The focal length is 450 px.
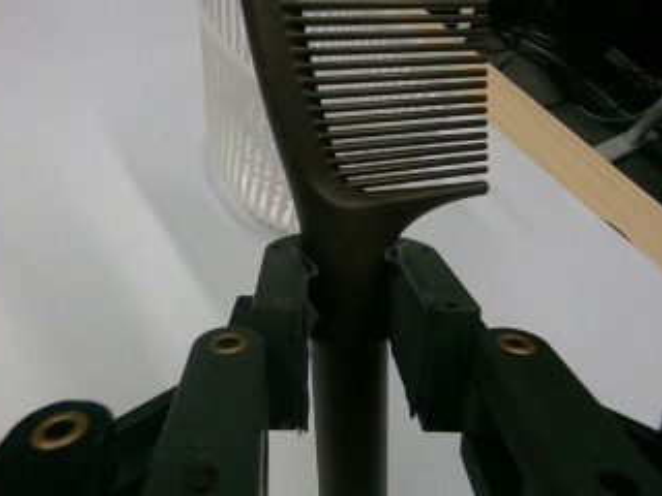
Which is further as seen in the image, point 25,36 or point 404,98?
point 25,36

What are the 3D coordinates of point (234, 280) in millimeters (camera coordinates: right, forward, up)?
(-50, 230, -16)

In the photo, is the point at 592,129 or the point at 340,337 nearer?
the point at 340,337

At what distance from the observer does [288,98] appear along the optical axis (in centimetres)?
7.5

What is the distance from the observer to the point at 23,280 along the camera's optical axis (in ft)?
0.68

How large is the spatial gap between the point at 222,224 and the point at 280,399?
0.19m

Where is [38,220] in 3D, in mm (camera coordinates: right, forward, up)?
(-151, 224, 14)

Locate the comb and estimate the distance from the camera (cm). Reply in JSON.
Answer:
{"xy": [389, 104], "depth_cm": 7.8}

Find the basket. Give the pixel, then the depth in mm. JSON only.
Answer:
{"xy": [232, 135], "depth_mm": 214}

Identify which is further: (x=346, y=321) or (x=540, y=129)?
(x=540, y=129)

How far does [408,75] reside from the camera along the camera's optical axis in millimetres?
79

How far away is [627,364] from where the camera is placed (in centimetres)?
25.1

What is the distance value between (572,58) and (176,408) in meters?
1.76

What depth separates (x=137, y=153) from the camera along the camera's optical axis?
0.26 meters

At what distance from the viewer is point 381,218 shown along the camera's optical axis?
3.21 inches

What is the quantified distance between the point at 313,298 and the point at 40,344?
0.17 m

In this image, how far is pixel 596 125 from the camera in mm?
1490

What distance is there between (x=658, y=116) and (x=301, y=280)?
1.65 metres

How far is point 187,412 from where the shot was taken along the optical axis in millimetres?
54
